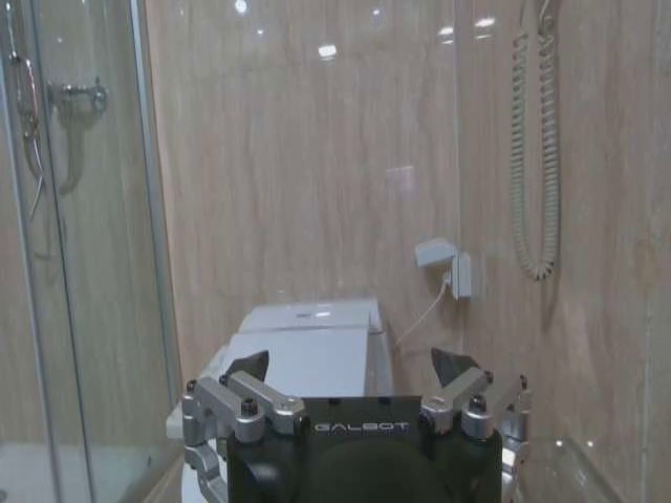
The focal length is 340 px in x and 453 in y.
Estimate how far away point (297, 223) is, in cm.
120.8
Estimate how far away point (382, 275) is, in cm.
118.9
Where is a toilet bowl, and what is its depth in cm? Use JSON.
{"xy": [329, 350], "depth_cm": 84.2}
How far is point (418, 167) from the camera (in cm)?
114.4
